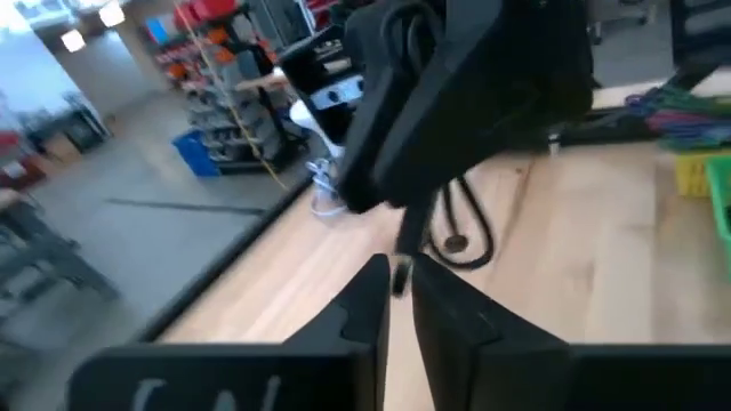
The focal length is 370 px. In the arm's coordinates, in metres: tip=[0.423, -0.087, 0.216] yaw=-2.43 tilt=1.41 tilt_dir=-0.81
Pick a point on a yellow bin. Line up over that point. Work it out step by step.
Yellow bin: at (691, 180)
Going straight down, the gripper lands at: (402, 273)
Gap right in the image ~ 0.269 m
Gap up in the image ~ 0.238 m
Image right, in the arm's axes = (cos(yaw), sin(yaw)) = (cos(-2.43), sin(-2.43)) = (-0.757, -0.653)
Image up, in the arm's axes = (-sin(yaw), cos(yaw)) = (0.653, -0.757)
Move = gap right * image right + gap up * image up = 0.269 * (-0.757, -0.653) + 0.238 * (0.653, -0.757) = (-0.048, -0.356) m
New position = tip + move = (0.423, -0.087) + (-0.048, -0.356) = (0.375, -0.443) m
Length of the move = sqrt((-0.048)**2 + (-0.356)**2) = 0.359 m
Lined up before moving (within 0.02 m)? 0.359 >= 0.02, so no
